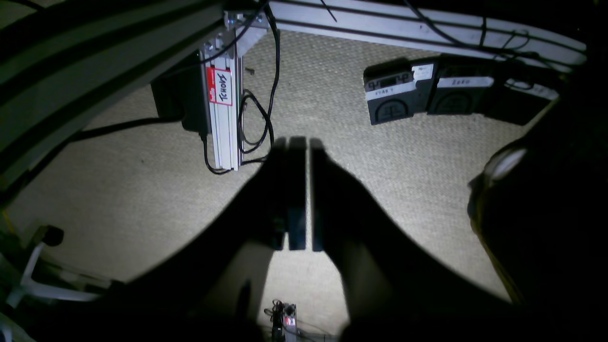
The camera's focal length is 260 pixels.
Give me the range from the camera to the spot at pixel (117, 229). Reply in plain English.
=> Estimated at 0.993 m.
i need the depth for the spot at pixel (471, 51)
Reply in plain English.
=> Estimated at 0.443 m.
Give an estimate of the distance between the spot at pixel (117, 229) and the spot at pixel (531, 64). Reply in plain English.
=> Approximately 1.306 m.
